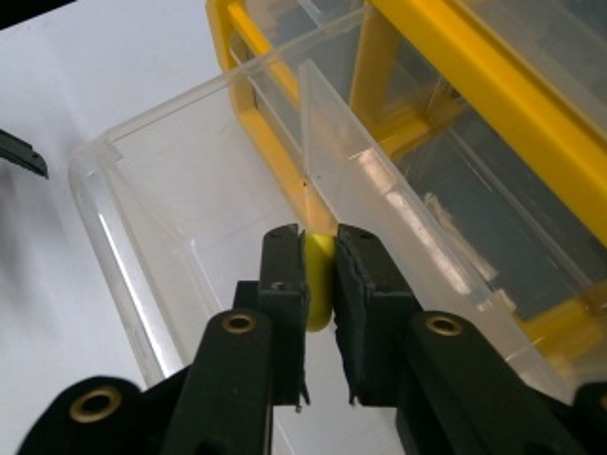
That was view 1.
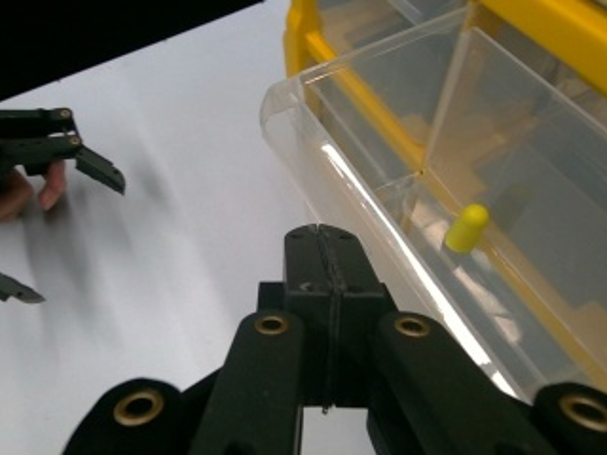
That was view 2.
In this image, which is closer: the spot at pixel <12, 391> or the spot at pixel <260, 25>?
The spot at pixel <12, 391>.

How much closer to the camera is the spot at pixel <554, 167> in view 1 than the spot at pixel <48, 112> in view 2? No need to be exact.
19 cm.

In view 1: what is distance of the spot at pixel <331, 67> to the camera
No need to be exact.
~14 cm.

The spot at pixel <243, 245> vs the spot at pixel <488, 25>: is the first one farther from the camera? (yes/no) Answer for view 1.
Yes.

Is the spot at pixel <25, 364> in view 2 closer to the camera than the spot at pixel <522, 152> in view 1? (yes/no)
No.

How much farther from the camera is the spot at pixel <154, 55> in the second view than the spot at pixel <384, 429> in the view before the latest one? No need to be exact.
19 cm.

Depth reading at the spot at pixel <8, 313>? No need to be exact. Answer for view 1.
~29 cm.

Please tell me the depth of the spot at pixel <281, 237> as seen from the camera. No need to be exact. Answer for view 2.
~33 cm.

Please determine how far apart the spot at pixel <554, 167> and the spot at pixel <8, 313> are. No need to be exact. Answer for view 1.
~34 cm.

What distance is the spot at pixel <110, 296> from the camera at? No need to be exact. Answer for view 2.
~31 cm.

